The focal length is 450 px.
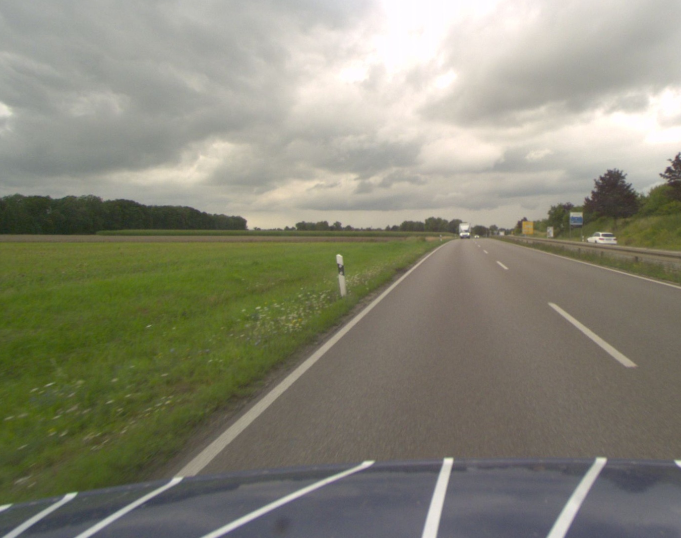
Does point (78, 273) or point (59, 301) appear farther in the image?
point (78, 273)

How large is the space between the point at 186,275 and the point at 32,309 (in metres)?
4.65

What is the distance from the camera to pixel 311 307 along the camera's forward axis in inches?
363

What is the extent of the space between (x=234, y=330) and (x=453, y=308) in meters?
4.17

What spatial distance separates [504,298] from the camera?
9.94 metres

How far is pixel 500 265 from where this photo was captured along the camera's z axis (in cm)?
1856

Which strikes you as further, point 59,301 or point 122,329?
point 59,301

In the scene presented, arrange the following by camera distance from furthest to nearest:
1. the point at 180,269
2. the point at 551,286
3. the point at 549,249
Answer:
the point at 549,249 > the point at 180,269 > the point at 551,286

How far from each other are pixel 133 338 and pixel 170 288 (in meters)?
3.41

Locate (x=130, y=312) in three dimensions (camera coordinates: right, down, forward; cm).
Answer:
(-367, 76, 971)

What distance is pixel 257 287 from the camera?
13878 mm

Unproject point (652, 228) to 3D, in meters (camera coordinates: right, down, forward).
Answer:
(36.00, -4.42, 45.12)

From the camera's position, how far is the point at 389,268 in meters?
18.3

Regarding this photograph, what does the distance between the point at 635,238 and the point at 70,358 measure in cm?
5305

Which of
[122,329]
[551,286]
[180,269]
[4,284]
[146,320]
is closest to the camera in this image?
[122,329]

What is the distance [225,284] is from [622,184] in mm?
61285

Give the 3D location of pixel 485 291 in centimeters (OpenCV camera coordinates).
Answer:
(377, 61, 1105)

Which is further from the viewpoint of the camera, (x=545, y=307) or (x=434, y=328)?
(x=545, y=307)

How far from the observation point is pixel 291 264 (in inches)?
737

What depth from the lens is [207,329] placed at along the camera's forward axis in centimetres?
948

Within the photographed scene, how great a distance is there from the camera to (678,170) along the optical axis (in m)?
38.4

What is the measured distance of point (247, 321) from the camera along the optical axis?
957cm

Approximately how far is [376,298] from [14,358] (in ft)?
21.3
